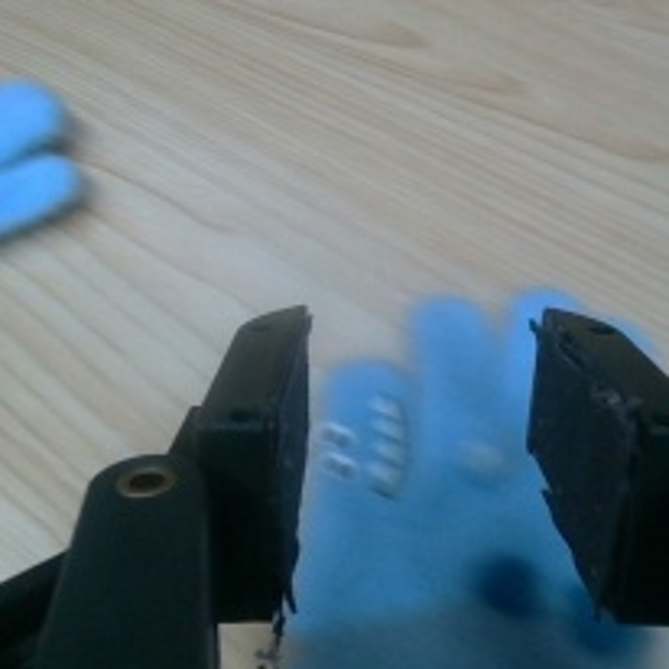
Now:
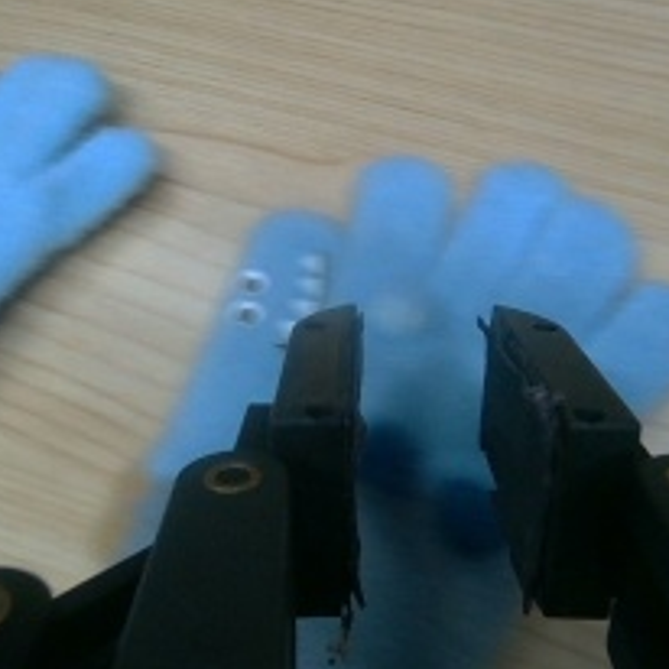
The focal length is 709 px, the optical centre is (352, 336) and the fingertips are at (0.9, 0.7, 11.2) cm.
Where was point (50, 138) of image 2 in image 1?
[1, 151]
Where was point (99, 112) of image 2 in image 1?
[48, 139]
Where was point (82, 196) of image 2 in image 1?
[7, 206]
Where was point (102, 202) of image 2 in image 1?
[21, 215]
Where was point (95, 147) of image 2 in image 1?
[34, 168]
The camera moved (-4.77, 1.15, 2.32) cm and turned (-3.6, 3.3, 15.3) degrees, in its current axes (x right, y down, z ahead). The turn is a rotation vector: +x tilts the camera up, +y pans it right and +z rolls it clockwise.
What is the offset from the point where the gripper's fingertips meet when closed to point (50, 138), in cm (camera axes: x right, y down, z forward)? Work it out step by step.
Same point in image 1: (1, 151)
Lens distortion: small
Without the rotation = (1, 151) rotated by (3.6, -3.3, -15.3) degrees = (-101, 207)
Shift in x = -101 − 50 = -151 px
Pixels from centre = -101 − 352 = -453 px
Depth = (focal length × move right − pixels from centre × move ahead) ÷ shift = (709 × (-4.77) − (-453) × 2.32) ÷ (-151) = (-3381.93 − (-1050.96)) ÷ (-151) = -2330.97 ÷ (-151) = 15.4 cm
Right of the camera = (x − centre x) × depth ÷ focal length = (50 − 352) × 15.4 ÷ 709 = -6.6 cm
Down from the camera = (y − centre y) × depth ÷ focal length = (138 − 336) × 15.4 ÷ 709 = -4.3 cm
Offset = (right, down, depth) − fingertips = (-6.6, -4.3, 15.4) − (0.9, 0.7, 11.2) = (-7.5, -5.0, 4.2) cm
Would the fingertips close on that exact spot? no
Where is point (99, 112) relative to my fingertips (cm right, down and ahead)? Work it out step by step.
Same point in image 1: (48, 139)
Lens distortion: small
Without the rotation = (48, 139) rotated by (3.6, -3.3, -15.3) degrees = (-56, 182)
Shift in x = -56 − 99 = -155 px
Pixels from centre = -56 − 352 = -408 px
Depth = (focal length × move right − pixels from centre × move ahead) ÷ shift = (709 × (-4.77) − (-408) × 2.32) ÷ (-155) = (-3381.93 − (-946.56)) ÷ (-155) = -2435.37 ÷ (-155) = 15.7 cm
Right of the camera = (x − centre x) × depth ÷ focal length = (99 − 352) × 15.7 ÷ 709 = -5.6 cm
Down from the camera = (y − centre y) × depth ÷ focal length = (112 − 336) × 15.7 ÷ 709 = -5.0 cm
Offset = (right, down, depth) − fingertips = (-5.6, -5.0, 15.7) − (0.9, 0.7, 11.2) = (-6.5, -5.7, 4.5) cm
Would the fingertips close on that exact spot? no
